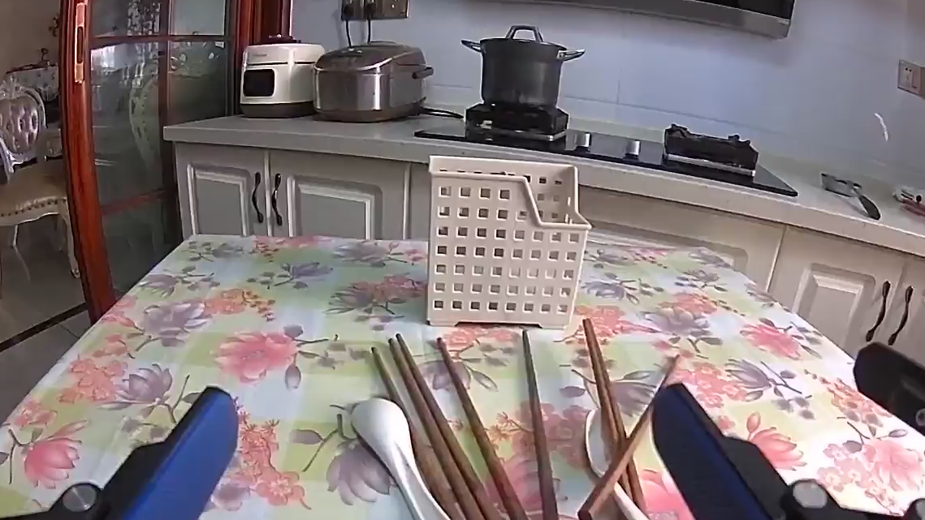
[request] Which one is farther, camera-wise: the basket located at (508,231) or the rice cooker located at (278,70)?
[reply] The rice cooker.
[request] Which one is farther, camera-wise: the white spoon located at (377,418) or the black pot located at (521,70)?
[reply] The black pot.
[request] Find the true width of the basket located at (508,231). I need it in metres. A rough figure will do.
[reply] About 0.14 metres.
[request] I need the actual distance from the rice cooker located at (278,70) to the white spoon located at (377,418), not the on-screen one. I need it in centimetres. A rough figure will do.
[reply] About 126 centimetres.
